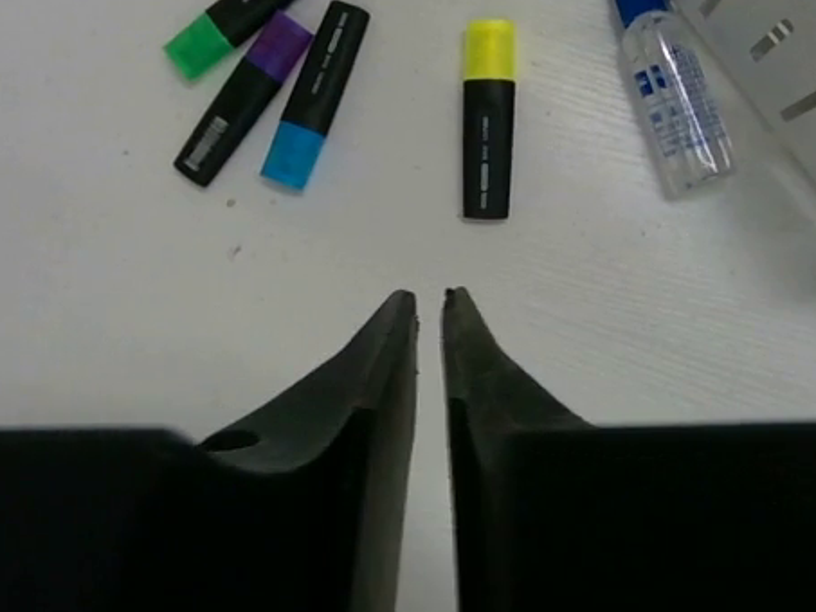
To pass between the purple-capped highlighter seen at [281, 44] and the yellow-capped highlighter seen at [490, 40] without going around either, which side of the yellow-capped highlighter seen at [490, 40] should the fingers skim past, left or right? left
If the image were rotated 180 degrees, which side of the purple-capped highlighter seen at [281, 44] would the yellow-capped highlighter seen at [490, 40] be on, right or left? left
